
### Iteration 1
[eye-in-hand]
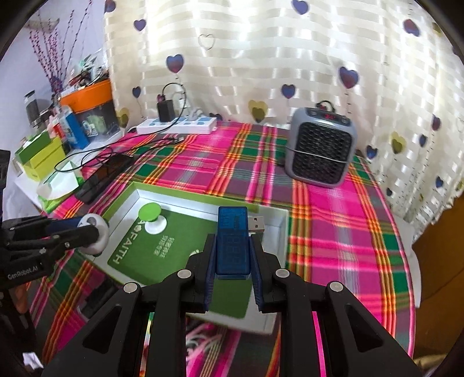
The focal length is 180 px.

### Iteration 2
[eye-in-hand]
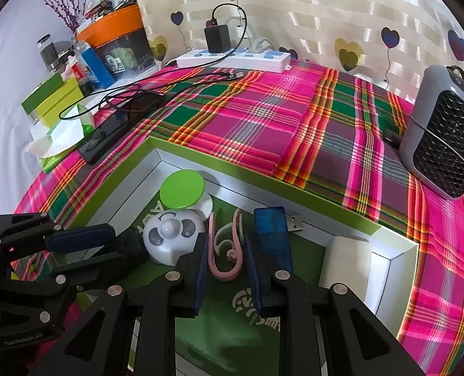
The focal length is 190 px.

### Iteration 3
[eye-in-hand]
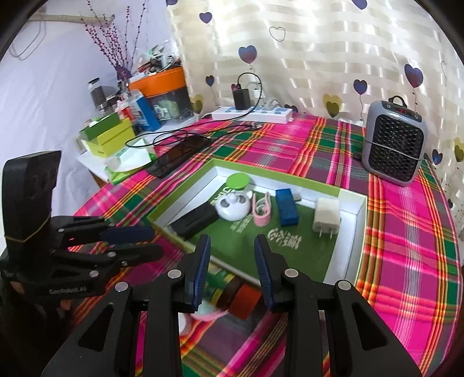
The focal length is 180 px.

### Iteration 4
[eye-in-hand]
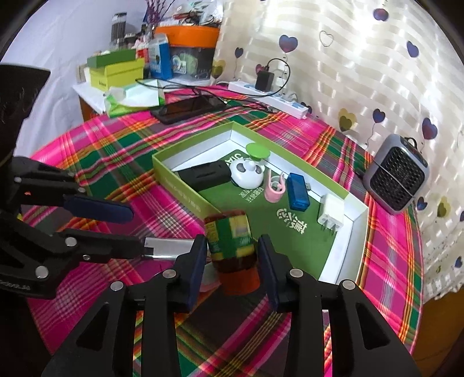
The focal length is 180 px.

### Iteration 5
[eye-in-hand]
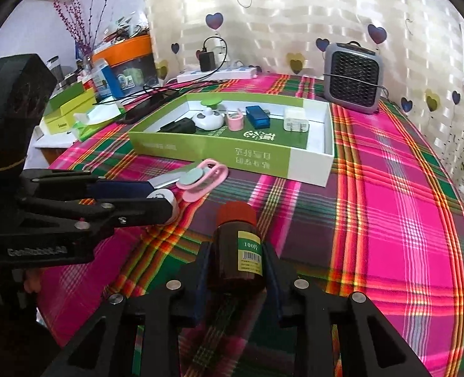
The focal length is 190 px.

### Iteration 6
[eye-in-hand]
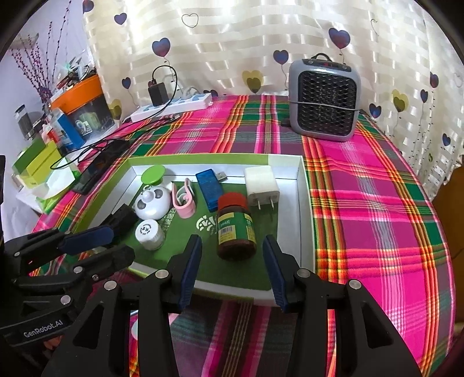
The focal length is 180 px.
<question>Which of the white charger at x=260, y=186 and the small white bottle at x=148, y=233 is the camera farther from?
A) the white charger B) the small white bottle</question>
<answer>A) the white charger</answer>
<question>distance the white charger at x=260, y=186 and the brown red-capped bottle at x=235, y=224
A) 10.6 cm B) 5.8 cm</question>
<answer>B) 5.8 cm</answer>
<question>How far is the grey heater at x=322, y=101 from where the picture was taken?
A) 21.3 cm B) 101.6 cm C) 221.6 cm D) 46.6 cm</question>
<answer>A) 21.3 cm</answer>
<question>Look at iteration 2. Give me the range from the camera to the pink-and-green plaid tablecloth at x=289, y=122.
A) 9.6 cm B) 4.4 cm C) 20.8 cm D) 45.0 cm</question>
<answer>C) 20.8 cm</answer>
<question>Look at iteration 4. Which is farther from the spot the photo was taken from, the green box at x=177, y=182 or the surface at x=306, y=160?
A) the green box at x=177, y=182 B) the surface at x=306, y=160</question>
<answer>B) the surface at x=306, y=160</answer>
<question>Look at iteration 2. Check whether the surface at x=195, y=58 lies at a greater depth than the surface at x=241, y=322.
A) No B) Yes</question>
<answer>B) Yes</answer>
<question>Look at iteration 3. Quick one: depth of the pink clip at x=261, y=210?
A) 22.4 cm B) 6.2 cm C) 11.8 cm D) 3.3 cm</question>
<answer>A) 22.4 cm</answer>
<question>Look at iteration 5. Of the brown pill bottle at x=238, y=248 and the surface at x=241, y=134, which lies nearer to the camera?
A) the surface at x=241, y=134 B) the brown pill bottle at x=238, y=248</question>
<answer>B) the brown pill bottle at x=238, y=248</answer>
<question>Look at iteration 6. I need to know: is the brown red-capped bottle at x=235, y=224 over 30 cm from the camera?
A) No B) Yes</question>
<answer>A) No</answer>
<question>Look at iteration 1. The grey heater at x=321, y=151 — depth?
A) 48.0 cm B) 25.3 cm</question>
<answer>B) 25.3 cm</answer>
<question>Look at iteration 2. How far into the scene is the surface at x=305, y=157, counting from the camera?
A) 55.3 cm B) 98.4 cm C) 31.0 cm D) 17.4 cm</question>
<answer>D) 17.4 cm</answer>
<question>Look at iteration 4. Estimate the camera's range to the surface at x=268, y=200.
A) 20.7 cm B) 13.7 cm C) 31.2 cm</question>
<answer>A) 20.7 cm</answer>
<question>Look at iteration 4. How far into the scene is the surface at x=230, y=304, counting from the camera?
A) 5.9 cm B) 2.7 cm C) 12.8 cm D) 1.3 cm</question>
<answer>C) 12.8 cm</answer>
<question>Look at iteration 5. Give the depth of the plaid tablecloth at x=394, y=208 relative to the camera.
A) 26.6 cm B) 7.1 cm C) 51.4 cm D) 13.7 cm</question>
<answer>D) 13.7 cm</answer>
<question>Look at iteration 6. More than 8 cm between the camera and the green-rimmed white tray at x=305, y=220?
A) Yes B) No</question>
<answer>A) Yes</answer>
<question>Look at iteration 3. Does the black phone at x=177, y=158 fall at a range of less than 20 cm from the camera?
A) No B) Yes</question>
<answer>A) No</answer>
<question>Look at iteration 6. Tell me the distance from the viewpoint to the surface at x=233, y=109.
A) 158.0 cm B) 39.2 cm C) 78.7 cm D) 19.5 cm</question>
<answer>B) 39.2 cm</answer>
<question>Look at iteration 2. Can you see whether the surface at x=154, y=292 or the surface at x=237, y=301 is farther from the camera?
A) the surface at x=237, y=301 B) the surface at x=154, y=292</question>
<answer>A) the surface at x=237, y=301</answer>
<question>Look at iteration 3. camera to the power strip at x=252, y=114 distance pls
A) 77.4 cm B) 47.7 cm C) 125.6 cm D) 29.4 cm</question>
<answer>B) 47.7 cm</answer>
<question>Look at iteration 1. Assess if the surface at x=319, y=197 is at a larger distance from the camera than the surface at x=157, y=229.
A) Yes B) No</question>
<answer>A) Yes</answer>
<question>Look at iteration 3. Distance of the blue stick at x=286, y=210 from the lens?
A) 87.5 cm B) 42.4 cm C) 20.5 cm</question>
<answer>C) 20.5 cm</answer>
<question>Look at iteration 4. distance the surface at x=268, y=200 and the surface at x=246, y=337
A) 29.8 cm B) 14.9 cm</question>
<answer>B) 14.9 cm</answer>
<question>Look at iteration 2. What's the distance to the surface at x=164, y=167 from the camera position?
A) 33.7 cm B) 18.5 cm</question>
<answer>B) 18.5 cm</answer>
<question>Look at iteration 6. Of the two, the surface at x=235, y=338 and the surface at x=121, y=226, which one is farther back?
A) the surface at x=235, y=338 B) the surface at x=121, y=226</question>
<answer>B) the surface at x=121, y=226</answer>
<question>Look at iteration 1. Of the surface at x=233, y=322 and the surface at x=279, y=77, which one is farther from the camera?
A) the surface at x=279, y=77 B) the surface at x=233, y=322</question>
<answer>A) the surface at x=279, y=77</answer>
